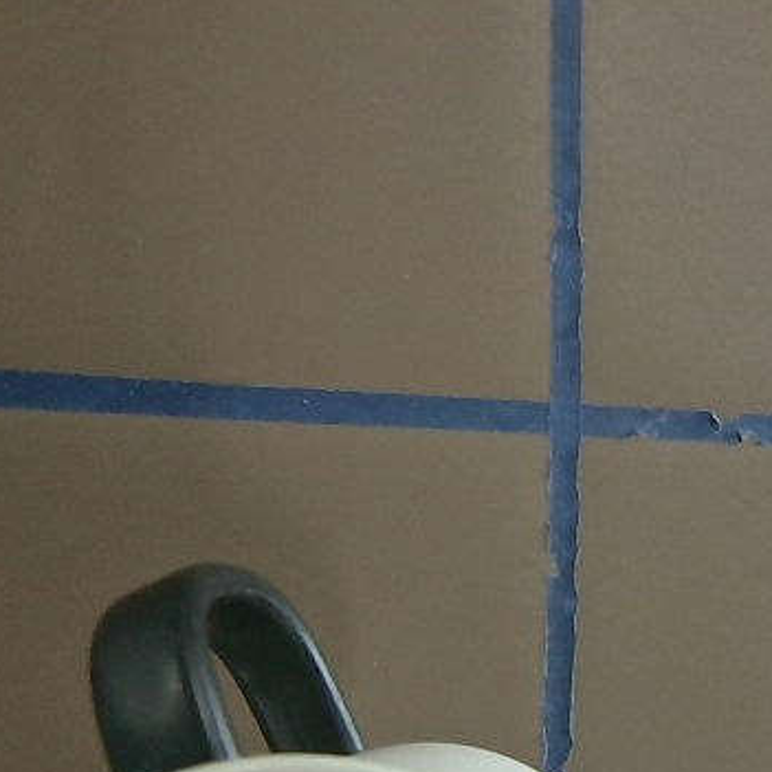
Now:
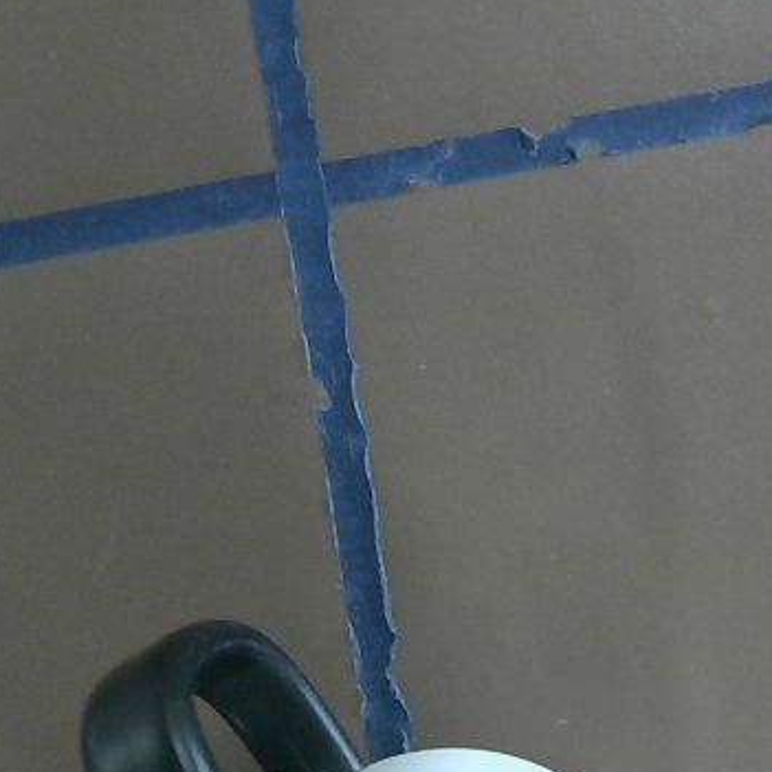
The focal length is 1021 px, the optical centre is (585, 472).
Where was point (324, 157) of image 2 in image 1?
[584, 401]
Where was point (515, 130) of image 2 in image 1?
[708, 414]
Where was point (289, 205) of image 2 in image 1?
[555, 429]
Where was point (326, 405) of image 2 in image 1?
[555, 574]
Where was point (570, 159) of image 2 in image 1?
[738, 441]
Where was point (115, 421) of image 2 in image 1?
[404, 556]
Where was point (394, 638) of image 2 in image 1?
[573, 745]
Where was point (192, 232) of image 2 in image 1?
[484, 431]
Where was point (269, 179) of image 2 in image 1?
[544, 407]
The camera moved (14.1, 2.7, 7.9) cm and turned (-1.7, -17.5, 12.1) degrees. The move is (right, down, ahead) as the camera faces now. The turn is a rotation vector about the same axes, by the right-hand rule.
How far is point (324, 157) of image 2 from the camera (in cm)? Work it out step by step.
Same point in image 1: (584, 401)
Lens distortion: small
Corrected for the turn = (584, 401) rotated by (1.7, 17.5, -12.1) degrees = (884, 334)
Disparity in x = 884 - 324 = 560 px
Pixels from centre = 884 - 585 = 299 px
Depth = (focal length · move right - pixels from centre · move ahead) / disparity = (1021 · 14.1 - 299 · 7.9) / 560 = (14396.1 - 2362.1) / 560 = 12034 / 560 = 21.5 cm
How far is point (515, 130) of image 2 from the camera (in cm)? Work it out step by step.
Same point in image 1: (708, 414)
Lens distortion: small
Corrected for the turn = (708, 414) rotated by (1.7, 17.5, -12.1) degrees = (1025, 315)
Disparity in x = 1025 - 515 = 510 px
Pixels from centre = 1025 - 585 = 440 px
Depth = (focal length · move right - pixels from centre · move ahead) / disparity = (1021 · 14.1 - 440 · 7.9) / 510 = (14396.1 - 3476) / 510 = 10920.1 / 510 = 21.4 cm
